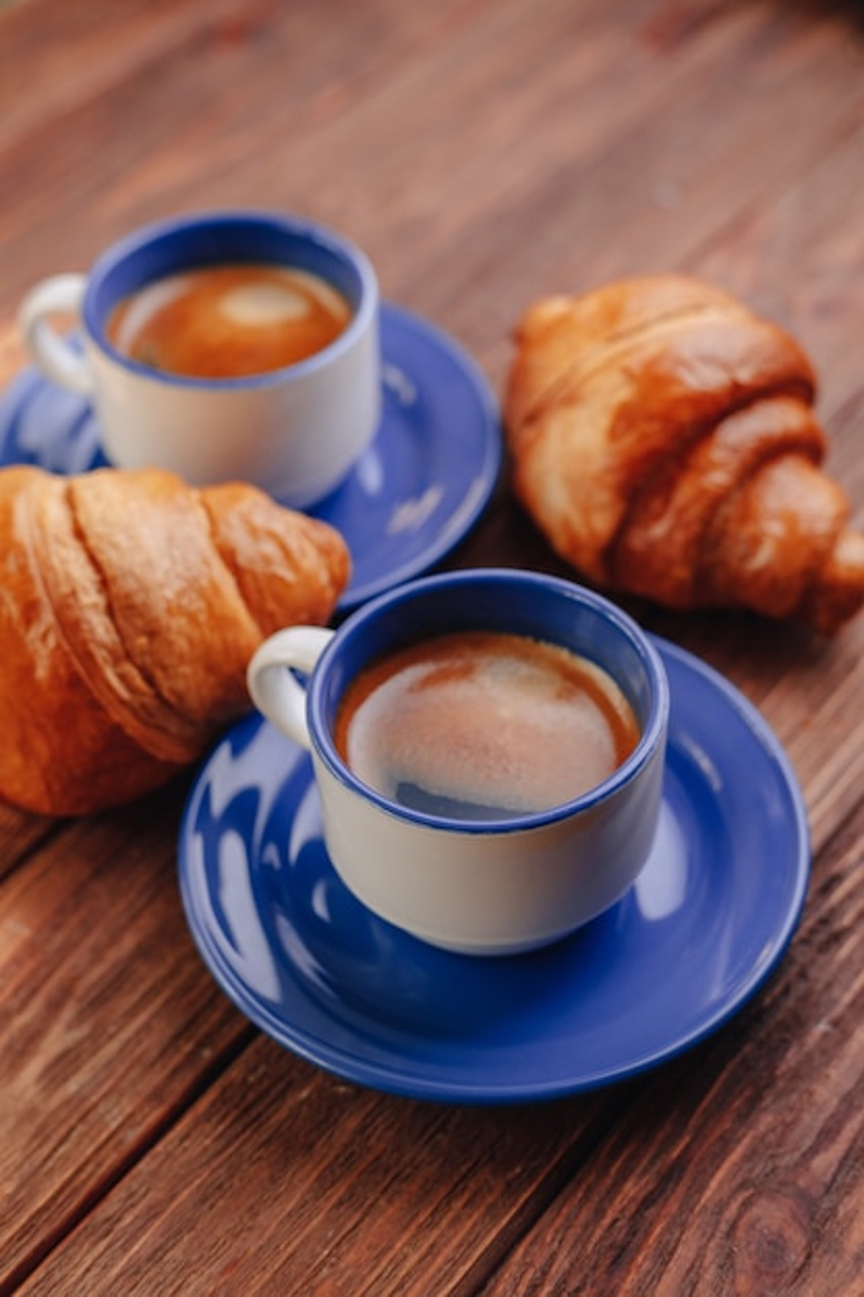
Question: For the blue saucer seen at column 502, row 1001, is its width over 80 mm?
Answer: Yes

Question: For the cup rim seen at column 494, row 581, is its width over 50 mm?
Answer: Yes

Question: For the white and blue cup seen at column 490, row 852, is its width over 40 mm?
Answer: Yes

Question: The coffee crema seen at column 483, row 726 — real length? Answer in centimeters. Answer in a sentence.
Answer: The span of the coffee crema seen at column 483, row 726 along its longest direction is 5.9 cm.

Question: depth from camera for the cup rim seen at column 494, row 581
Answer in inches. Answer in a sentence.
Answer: From where the picture was taken, the cup rim seen at column 494, row 581 is about 18.3 in away.

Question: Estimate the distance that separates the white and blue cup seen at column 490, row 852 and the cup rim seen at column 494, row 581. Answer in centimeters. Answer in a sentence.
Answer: The estimated distance from the cup rim seen at column 494, row 581 to the white and blue cup seen at column 490, row 852 is 6.3 cm.

